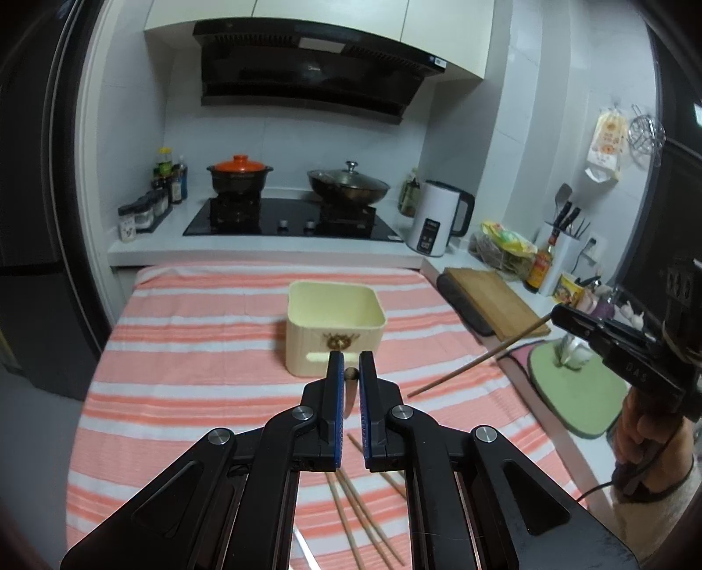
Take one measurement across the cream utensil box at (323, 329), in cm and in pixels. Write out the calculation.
True size ≈ 15.6 cm
Edges: (285, 327), (383, 333)
Size in pixels = √((383 - 285)² + (333 - 327)²) = 98 px
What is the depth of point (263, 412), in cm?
38.4
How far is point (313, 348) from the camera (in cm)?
42.5
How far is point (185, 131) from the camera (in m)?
0.894
